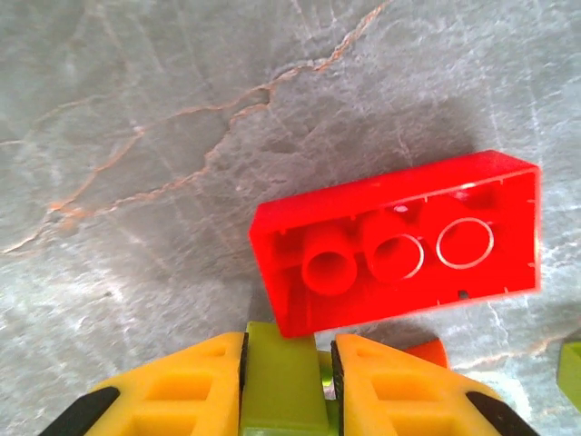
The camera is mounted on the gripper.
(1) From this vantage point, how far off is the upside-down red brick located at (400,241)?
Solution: 85 mm
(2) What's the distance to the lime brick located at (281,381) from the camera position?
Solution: 83 mm
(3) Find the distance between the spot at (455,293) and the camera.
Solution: 88 mm
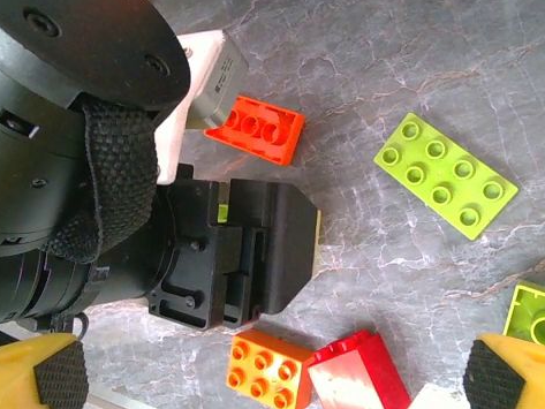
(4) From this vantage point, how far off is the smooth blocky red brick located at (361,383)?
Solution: 217 mm
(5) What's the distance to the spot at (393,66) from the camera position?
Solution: 240 mm
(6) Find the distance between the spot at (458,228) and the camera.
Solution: 223 mm
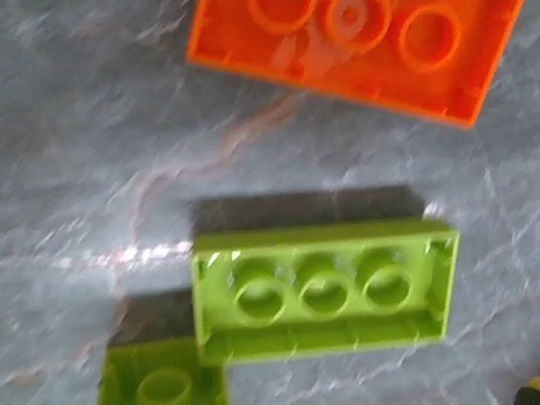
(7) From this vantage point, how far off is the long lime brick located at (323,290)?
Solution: 140 mm
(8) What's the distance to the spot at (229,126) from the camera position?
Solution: 126 mm
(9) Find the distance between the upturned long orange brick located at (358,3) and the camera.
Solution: 111 mm
